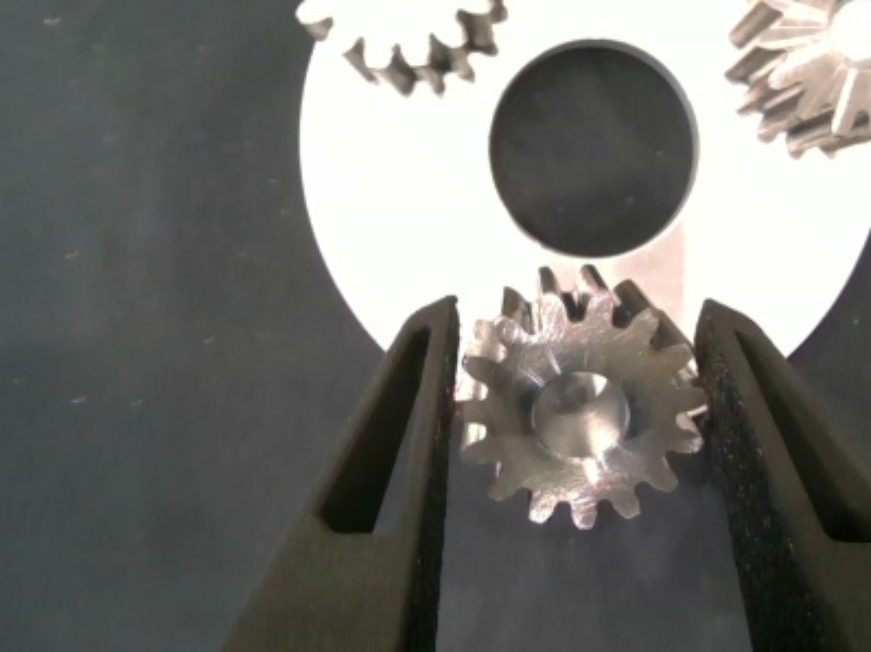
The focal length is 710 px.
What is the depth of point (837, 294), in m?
0.170
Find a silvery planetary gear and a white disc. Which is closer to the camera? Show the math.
Silvery planetary gear: at (583, 408), depth ≈ 11.8 cm
White disc: at (421, 239), depth ≈ 17.0 cm
Compare the depths: 11.8 < 17.0
Answer: silvery planetary gear
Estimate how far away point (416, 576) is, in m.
0.073
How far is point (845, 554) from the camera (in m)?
0.076
